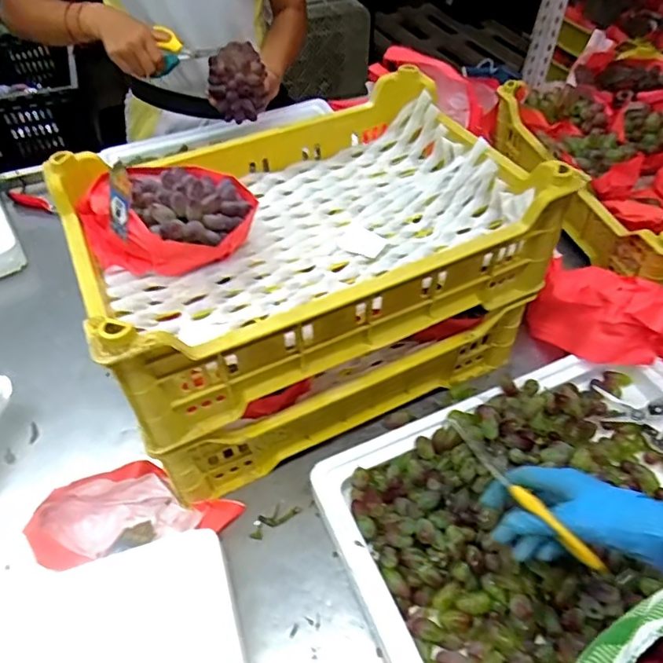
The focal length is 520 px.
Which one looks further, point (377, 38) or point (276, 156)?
point (377, 38)

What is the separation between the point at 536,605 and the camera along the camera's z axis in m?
0.477

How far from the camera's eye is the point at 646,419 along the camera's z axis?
0.594 metres

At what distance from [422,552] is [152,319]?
350mm

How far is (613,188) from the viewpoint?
2.325 ft

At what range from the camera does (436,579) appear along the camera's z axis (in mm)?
500

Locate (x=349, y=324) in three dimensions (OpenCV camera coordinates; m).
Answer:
(0.018, -0.007, 0.523)

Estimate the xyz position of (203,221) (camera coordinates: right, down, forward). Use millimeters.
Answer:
(-126, -109, 517)

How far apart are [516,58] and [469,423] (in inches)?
55.05

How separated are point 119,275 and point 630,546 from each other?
51.4 cm

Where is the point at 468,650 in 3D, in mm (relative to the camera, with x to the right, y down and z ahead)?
(124, 288, 473)

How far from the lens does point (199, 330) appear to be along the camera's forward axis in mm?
510

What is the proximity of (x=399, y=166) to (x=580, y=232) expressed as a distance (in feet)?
1.003

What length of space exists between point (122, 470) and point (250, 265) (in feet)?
0.888

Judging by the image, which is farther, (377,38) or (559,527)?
(377,38)

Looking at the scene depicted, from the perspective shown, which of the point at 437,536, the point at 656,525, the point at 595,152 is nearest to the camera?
the point at 656,525

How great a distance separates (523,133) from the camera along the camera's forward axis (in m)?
0.793

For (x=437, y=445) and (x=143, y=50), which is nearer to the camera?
(x=437, y=445)

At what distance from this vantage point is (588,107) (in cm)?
74.3

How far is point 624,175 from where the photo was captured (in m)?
0.695

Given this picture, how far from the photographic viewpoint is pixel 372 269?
1.840 feet

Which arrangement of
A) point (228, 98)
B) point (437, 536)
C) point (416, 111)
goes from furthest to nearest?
point (228, 98), point (416, 111), point (437, 536)

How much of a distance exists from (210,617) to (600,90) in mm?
821
